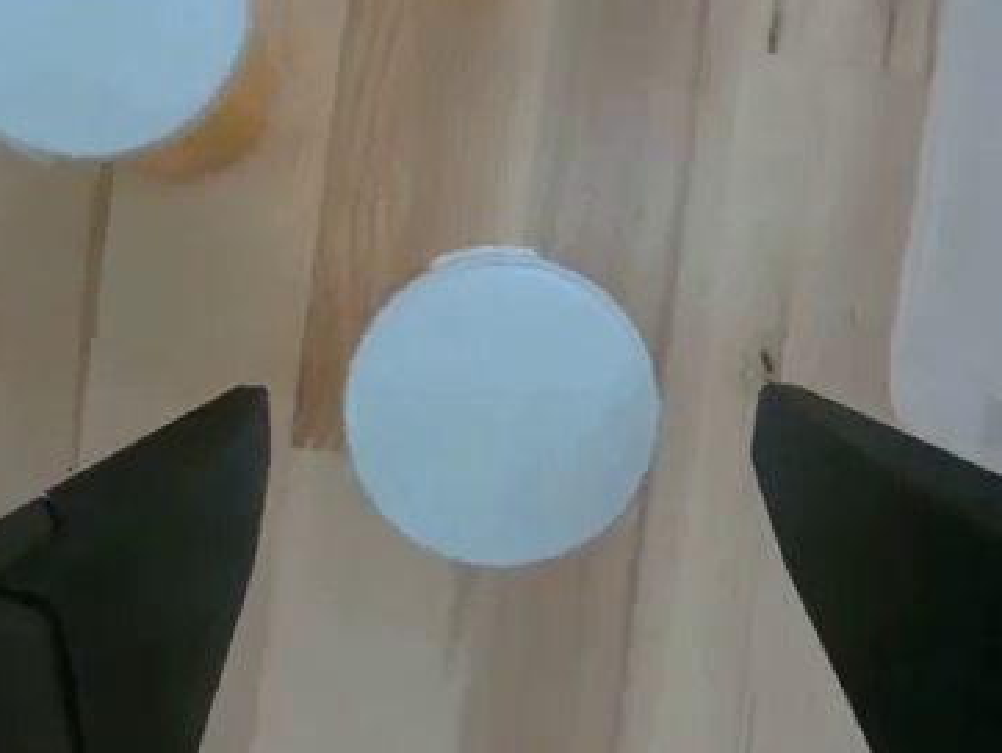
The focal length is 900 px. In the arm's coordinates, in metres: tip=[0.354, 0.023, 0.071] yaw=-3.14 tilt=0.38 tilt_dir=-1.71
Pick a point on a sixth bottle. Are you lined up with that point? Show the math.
Sixth bottle: at (502, 408)
Going straight down, the gripper lands at: (498, 399)
Error right in the image: about 0.001 m
Error up in the image: about -0.002 m
Image right, in the arm's axes = (cos(yaw), sin(yaw)) = (cos(-3.14), sin(-3.14)) = (-1.000, -0.002)
Image up, in the arm's axes = (-sin(yaw), cos(yaw)) = (0.002, -1.000)
Move = error right * image right + error up * image up = 0.001 * (-1.000, -0.002) + (-0.002) * (0.002, -1.000) = (-0.001, 0.002) m
New position = tip + move = (0.354, 0.023) + (-0.001, 0.002) = (0.353, 0.025) m
Length of the move = sqrt((-0.001)^2 + 0.002^2) = 0.002 m
Lined up (within 0.02 m)? 0.002 < 0.02, so yes
